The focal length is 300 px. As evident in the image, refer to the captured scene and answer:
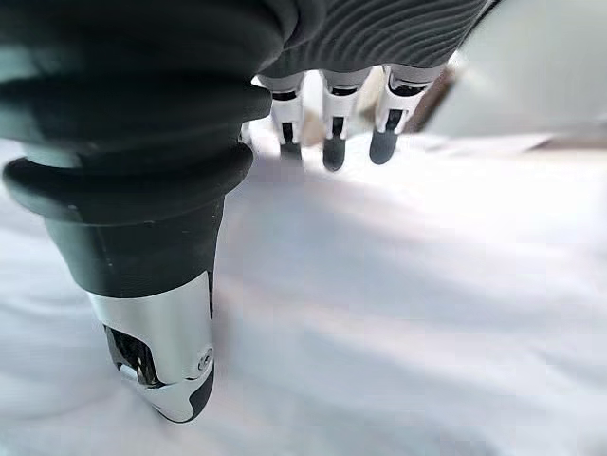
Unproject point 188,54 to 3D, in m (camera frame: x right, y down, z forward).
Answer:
(-0.037, -0.065, 0.106)

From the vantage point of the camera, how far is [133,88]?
0.319ft

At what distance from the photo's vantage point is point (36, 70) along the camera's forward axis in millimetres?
88

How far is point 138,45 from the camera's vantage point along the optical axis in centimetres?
9.4

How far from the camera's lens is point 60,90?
9.2cm

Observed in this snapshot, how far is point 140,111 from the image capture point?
0.101 meters

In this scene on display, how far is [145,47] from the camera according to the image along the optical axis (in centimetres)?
9.5

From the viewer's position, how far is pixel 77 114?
96mm

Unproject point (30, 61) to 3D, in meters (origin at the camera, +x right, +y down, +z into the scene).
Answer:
(-0.078, -0.053, 0.087)

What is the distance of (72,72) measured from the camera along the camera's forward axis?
9.1cm

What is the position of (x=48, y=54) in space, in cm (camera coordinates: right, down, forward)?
(-7.2, -5.4, 8.7)

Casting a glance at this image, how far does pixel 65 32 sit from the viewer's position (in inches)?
3.34
